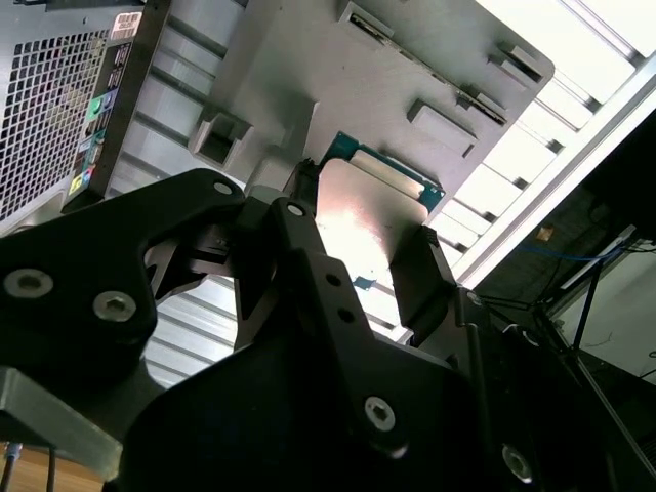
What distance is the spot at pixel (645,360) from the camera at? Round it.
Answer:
From the viewpoint of this photo, the spot at pixel (645,360) is 144 centimetres away.
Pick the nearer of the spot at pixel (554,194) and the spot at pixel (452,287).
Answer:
Of the spot at pixel (452,287) and the spot at pixel (554,194), the one nearer the lens is the spot at pixel (452,287).
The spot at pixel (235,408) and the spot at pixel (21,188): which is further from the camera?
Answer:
In terms of distance to the camera, between the spot at pixel (235,408) and the spot at pixel (21,188) the larger belongs to the spot at pixel (21,188).
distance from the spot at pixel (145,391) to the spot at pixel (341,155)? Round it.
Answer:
Between the spot at pixel (145,391) and the spot at pixel (341,155), the distance is 11 centimetres.
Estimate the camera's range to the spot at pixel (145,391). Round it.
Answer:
The distance from the camera to the spot at pixel (145,391) is 7 centimetres.
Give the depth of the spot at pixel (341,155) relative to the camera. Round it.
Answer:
The camera sees the spot at pixel (341,155) at a depth of 15 centimetres.
